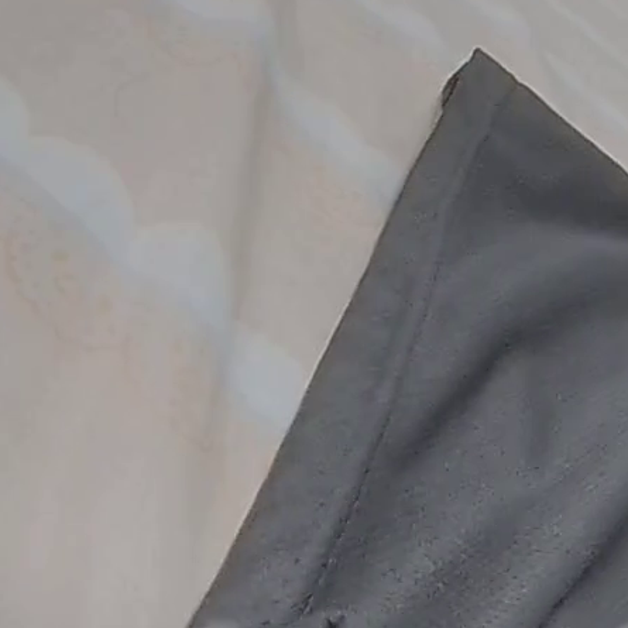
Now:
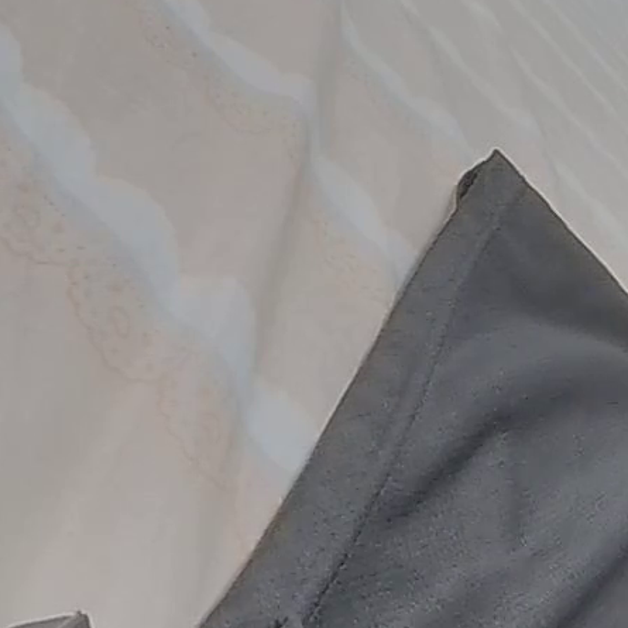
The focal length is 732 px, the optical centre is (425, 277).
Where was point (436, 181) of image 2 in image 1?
[418, 90]
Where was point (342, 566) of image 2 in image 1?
[349, 519]
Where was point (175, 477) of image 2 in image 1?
[149, 447]
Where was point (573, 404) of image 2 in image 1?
[594, 310]
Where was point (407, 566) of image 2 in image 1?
[423, 510]
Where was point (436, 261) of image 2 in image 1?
[425, 175]
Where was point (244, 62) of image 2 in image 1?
out of view
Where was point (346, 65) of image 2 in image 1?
out of view
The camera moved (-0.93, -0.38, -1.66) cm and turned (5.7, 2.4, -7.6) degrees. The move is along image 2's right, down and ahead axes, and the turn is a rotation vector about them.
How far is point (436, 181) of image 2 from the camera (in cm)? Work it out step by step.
Same point in image 1: (418, 90)
Lens distortion: small
With the camera's turn undone = (418, 90) rotated by (-5.7, -2.4, 7.6) degrees = (407, 164)
Shift in x = 407 - 436 = -29 px
Pixels from centre = 407 - 425 = -18 px
Depth = (focal length * move right - pixels from centre * move ahead) / shift = (732 * (-0.93) - (-18) * (-1.66)) / (-29) = (-680.76 - 29.88) / (-29) = -710.64 / (-29) = 24.5 cm
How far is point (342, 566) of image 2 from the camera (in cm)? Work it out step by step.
Same point in image 1: (349, 519)
Lens distortion: too large to triangulate
Estimated depth ~ 14.2 cm
